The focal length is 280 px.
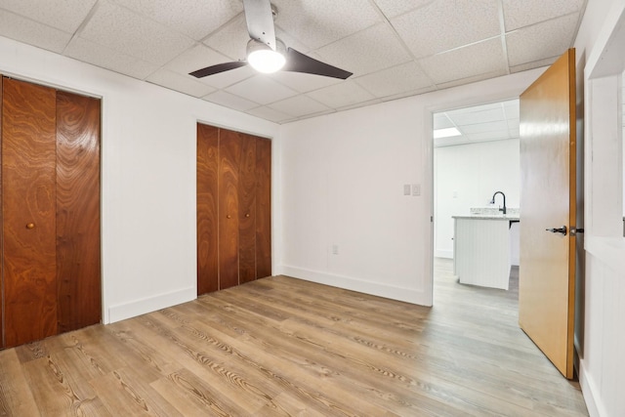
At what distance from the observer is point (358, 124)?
366 centimetres

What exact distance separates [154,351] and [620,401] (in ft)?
8.65

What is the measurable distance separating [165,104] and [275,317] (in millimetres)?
2522

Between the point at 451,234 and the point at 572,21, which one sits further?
the point at 451,234

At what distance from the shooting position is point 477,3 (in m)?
1.72

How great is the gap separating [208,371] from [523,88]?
3531 mm

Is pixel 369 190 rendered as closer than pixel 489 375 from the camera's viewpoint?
No

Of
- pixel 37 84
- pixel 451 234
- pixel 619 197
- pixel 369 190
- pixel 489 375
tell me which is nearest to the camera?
pixel 619 197

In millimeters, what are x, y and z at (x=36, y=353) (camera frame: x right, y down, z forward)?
(-2049, 1074, 2104)

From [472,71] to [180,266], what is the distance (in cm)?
358

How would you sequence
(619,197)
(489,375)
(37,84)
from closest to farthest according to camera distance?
(619,197)
(489,375)
(37,84)

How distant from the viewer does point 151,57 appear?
2.37 meters

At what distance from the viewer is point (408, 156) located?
327 cm

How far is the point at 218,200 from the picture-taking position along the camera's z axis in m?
3.63

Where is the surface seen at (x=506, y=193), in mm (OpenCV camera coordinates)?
(3615, -273, 5281)

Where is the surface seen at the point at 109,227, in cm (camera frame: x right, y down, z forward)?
(-190, 17, 265)

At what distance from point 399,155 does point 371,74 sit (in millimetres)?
1024

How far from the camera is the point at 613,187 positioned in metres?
1.51

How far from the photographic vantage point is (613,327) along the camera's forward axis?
1.23 meters

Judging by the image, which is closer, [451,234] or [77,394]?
[77,394]

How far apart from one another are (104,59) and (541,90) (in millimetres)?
3519

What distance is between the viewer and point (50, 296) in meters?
2.37

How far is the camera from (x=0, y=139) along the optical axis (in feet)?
6.88
